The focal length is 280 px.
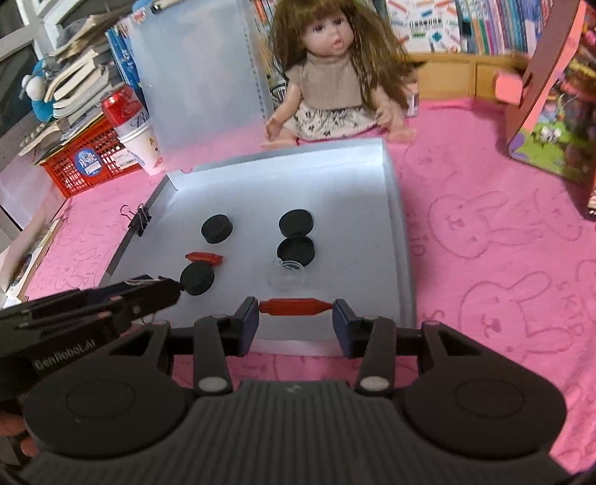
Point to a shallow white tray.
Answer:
(399,239)

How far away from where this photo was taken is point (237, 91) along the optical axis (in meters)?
0.37

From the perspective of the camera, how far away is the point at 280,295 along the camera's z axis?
22.5 centimetres

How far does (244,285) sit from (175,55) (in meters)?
0.38

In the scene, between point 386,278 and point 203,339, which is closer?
point 203,339

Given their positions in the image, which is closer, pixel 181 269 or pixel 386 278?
pixel 386 278

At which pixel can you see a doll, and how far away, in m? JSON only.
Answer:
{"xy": [335, 82], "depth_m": 0.330}

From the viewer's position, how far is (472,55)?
1.007ft

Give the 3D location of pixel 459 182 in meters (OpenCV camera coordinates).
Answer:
(0.180, -0.060, 0.260)

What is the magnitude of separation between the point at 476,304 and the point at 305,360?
0.14 meters

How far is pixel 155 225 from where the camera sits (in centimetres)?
33.4

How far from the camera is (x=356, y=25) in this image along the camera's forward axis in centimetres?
27.0

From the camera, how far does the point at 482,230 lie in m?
0.21

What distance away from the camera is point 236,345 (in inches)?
3.64

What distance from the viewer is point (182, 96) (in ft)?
1.25

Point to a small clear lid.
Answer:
(289, 266)

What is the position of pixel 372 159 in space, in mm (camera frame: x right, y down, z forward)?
(90, -90, 304)

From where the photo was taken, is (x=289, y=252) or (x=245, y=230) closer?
(x=289, y=252)

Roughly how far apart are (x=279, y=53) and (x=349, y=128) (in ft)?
0.48

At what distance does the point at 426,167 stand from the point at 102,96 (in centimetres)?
51.2
